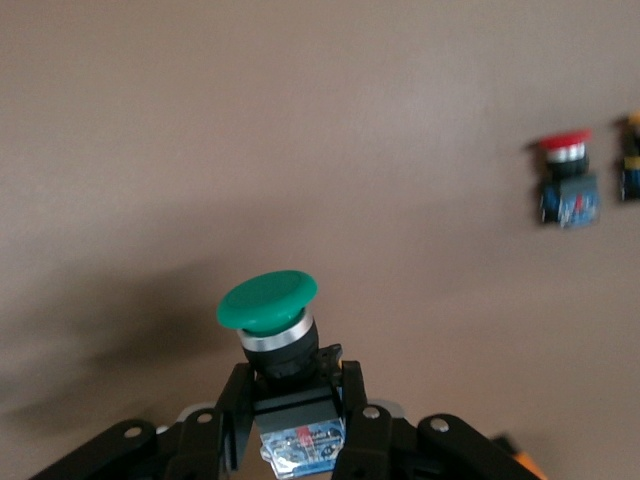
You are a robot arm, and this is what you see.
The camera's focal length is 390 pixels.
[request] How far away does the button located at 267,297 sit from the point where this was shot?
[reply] 14.2 centimetres.
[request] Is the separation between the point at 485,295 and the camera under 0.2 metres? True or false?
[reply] False.
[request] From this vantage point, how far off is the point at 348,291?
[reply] 35.5 centimetres.
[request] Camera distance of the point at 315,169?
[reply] 33.3 centimetres.
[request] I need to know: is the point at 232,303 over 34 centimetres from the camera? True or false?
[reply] False.
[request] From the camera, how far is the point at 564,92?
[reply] 33.2 centimetres.
